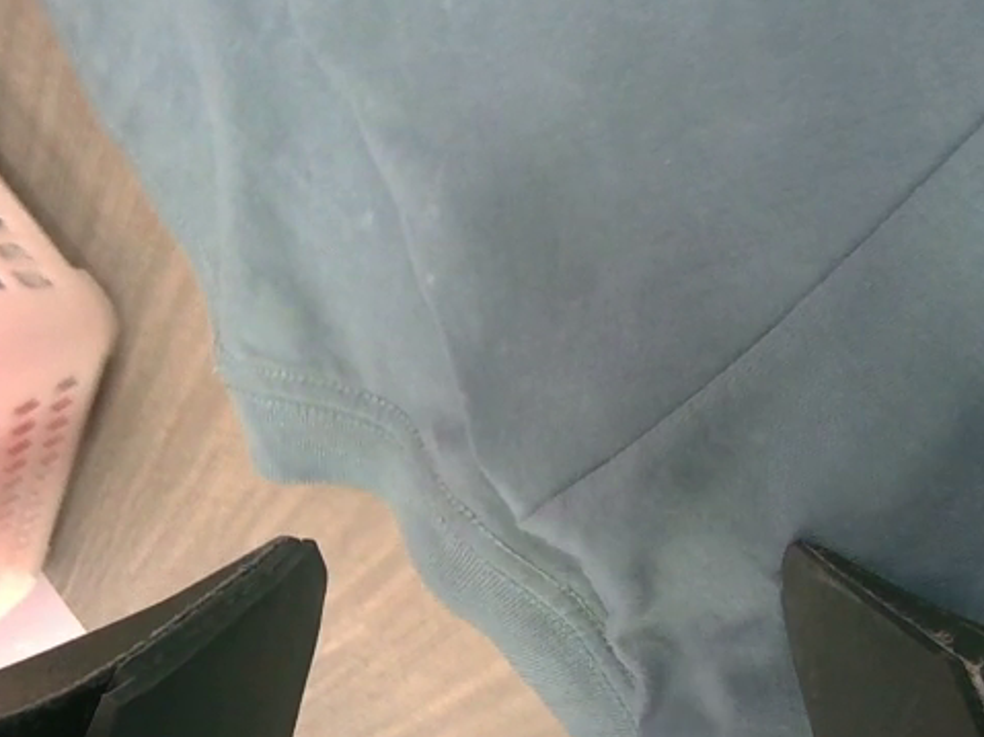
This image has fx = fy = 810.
> Fingertip proximity: the cloth near (658,272) or the white basket near (9,323)?
A: the white basket
B: the cloth
B: the cloth
